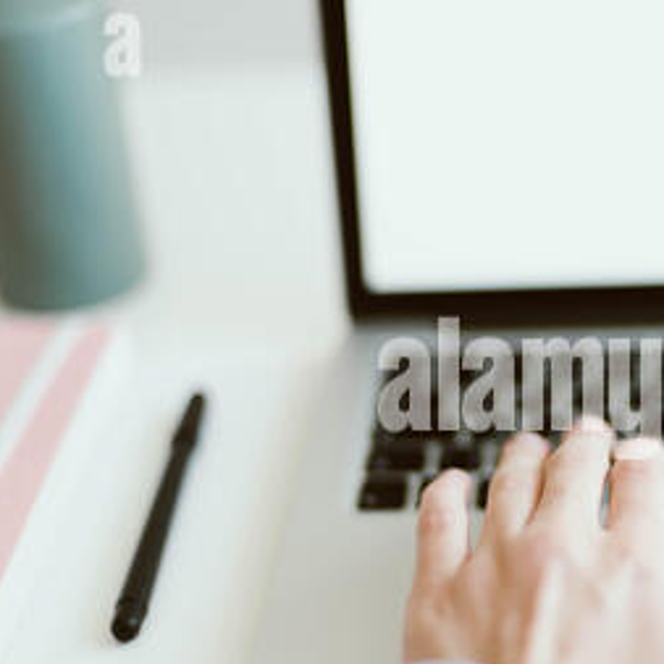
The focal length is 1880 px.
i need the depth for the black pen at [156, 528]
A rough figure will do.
0.64 m
